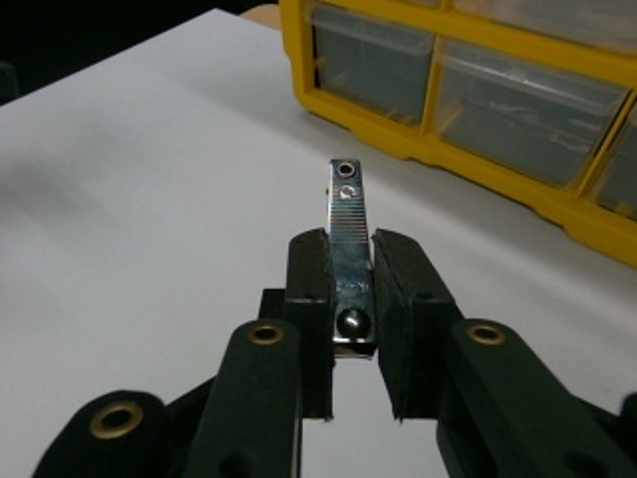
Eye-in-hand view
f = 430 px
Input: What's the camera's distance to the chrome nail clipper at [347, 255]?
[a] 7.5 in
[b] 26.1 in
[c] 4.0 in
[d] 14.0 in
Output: c
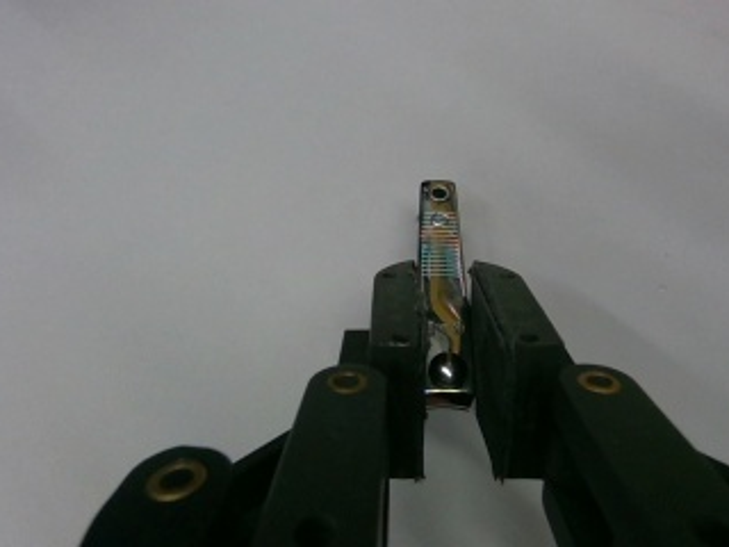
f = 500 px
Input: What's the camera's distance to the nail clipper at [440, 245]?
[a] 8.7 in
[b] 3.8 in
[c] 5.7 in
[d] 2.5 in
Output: b
